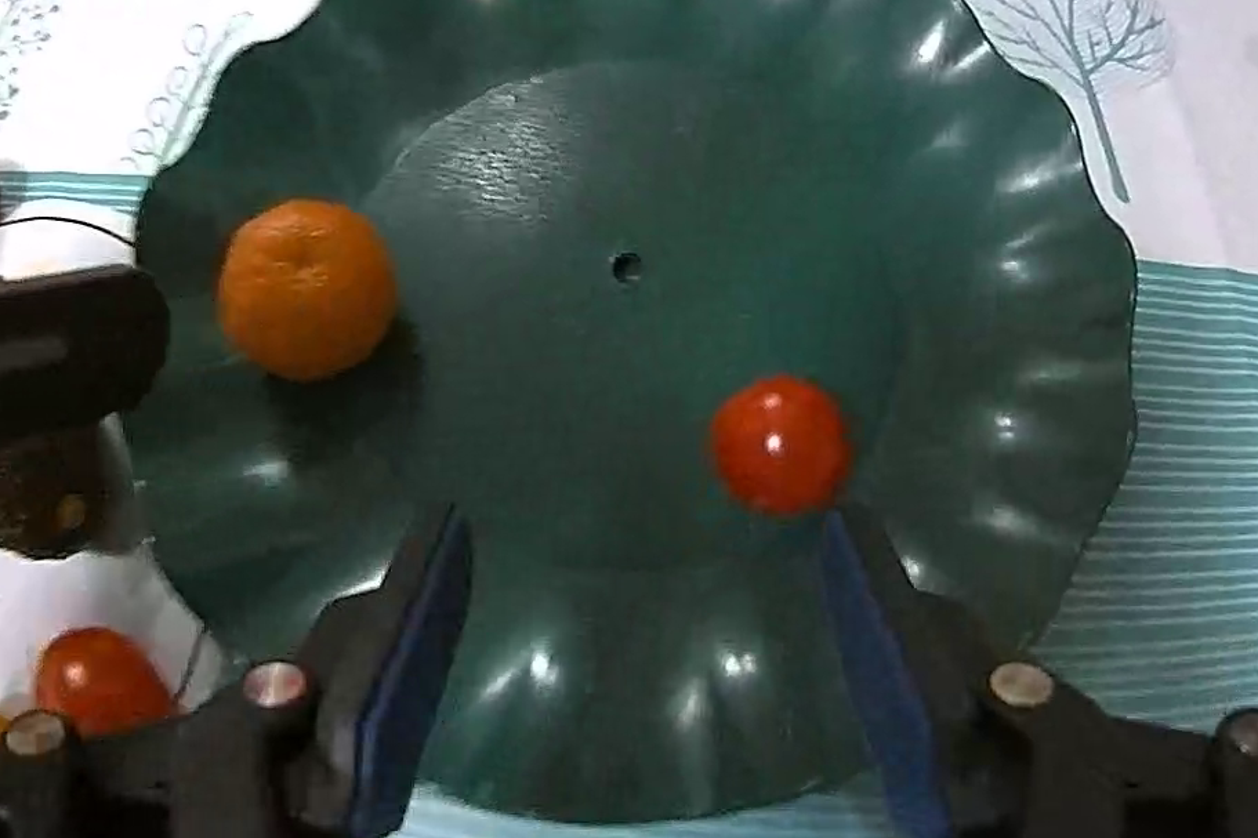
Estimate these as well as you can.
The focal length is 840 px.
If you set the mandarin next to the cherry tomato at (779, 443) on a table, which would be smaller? the cherry tomato
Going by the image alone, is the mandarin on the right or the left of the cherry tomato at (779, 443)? left
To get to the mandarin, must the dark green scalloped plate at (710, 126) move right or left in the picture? left
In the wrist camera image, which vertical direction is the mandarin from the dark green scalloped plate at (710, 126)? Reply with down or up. down
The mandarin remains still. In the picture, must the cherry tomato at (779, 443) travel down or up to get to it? up
